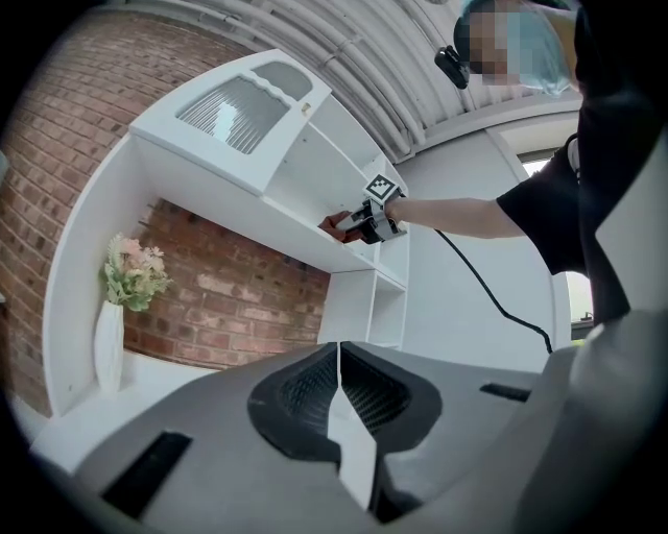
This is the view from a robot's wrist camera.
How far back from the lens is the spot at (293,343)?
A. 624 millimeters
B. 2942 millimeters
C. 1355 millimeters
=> A
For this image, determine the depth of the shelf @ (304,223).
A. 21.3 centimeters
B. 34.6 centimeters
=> B
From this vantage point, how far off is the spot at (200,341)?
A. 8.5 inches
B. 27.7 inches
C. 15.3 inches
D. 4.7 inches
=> C
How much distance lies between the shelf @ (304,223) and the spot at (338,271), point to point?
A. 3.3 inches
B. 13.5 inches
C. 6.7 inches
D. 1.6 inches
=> B
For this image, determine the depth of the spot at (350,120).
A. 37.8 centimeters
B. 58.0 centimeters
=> B
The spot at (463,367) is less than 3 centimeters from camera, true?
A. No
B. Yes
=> A
